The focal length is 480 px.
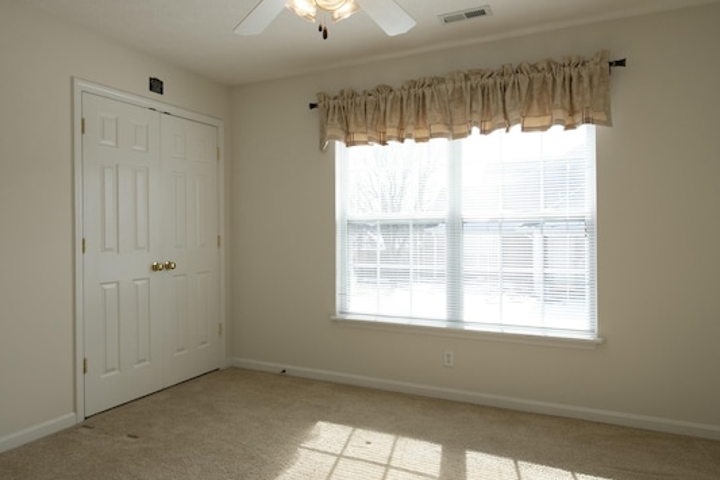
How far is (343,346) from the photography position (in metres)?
3.83

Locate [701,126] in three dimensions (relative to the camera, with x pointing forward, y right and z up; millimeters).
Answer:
(2836, 1980, 660)

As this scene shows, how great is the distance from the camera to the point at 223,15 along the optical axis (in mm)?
2872

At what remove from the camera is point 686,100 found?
9.41 feet

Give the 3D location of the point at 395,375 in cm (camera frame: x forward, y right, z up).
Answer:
(366, 26, -102)

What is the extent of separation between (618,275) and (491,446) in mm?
1312

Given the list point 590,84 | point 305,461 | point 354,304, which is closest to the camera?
point 305,461

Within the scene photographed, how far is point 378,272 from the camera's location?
12.3ft

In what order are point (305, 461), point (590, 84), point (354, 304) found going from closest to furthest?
point (305, 461) < point (590, 84) < point (354, 304)

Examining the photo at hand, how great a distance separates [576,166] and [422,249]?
117 centimetres

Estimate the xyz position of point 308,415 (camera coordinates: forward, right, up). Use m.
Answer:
(3.17, -0.34, -1.16)

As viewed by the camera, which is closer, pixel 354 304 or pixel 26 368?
pixel 26 368

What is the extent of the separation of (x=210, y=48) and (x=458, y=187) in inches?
80.3

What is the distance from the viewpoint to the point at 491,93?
324 centimetres

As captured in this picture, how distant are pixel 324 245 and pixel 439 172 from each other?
1084 millimetres

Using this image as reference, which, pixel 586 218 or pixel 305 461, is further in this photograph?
pixel 586 218

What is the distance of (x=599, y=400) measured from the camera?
3.09 meters

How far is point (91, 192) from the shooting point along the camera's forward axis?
10.1ft

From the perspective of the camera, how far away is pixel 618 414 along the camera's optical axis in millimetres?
3037

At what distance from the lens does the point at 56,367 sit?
289cm

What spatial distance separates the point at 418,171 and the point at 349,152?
0.61 metres

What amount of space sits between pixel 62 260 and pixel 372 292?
2.14 meters

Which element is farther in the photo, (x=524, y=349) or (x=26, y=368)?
(x=524, y=349)
